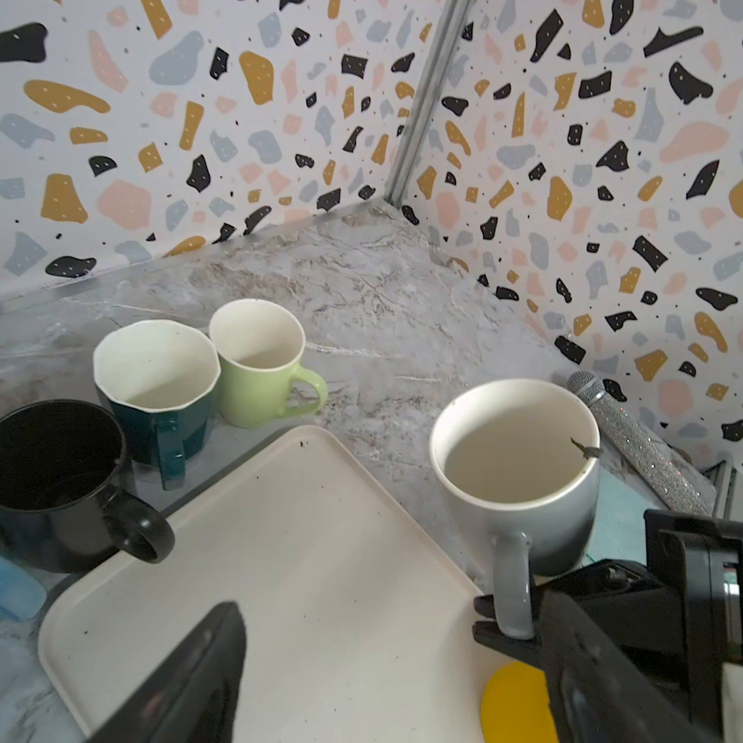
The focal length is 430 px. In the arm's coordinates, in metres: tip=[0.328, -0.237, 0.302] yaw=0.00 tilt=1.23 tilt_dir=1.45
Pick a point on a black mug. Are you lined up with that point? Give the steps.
Black mug: at (51, 474)
Going straight down, the gripper lands: below the image
Offset right in the image ≈ -0.187 m
Offset up in the image ≈ 0.148 m
Image right, in the arm's axes = (cos(yaw), sin(yaw)) = (cos(0.00), sin(0.00)) = (1.000, 0.000)
Image up, in the arm's axes = (-sin(yaw), cos(yaw)) = (0.000, 1.000)
Move = offset right × image right + offset up × image up = -0.187 × (1.000, 0.000) + 0.148 × (0.000, 1.000) = (-0.187, 0.148) m
New position = tip + move = (0.328, -0.237) + (-0.187, 0.148) = (0.141, -0.089) m
Distance to move = √((-0.187)² + 0.148²) = 0.238 m
Lined up (within 0.02 m)? 0.238 ≥ 0.02, so no
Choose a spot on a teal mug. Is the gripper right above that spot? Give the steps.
Teal mug: at (157, 359)
Going straight down, the gripper lands: below the image
Offset right in the image ≈ -0.135 m
Offset up in the image ≈ 0.224 m
Image right, in the arm's axes = (cos(yaw), sin(yaw)) = (cos(0.00), sin(0.00)) = (1.000, 0.000)
Image up, in the arm's axes = (-sin(yaw), cos(yaw)) = (0.000, 1.000)
Move = offset right × image right + offset up × image up = -0.135 × (1.000, 0.000) + 0.224 × (0.000, 1.000) = (-0.135, 0.224) m
New position = tip + move = (0.328, -0.237) + (-0.135, 0.224) = (0.193, -0.013) m
Distance to move = √((-0.135)² + 0.224²) = 0.262 m
Lined up (within 0.02 m)? 0.262 ≥ 0.02, so no
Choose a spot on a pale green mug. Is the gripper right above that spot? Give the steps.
Pale green mug: at (255, 327)
Going straight down, the gripper lands: below the image
Offset right in the image ≈ -0.070 m
Offset up in the image ≈ 0.292 m
Image right, in the arm's axes = (cos(yaw), sin(yaw)) = (cos(0.00), sin(0.00)) = (1.000, 0.000)
Image up, in the arm's axes = (-sin(yaw), cos(yaw)) = (0.000, 1.000)
Move = offset right × image right + offset up × image up = -0.070 × (1.000, 0.000) + 0.292 × (0.000, 1.000) = (-0.070, 0.292) m
New position = tip + move = (0.328, -0.237) + (-0.070, 0.292) = (0.258, 0.055) m
Distance to move = √((-0.070)² + 0.292²) = 0.300 m
Lined up (within 0.02 m)? 0.300 ≥ 0.02, so no
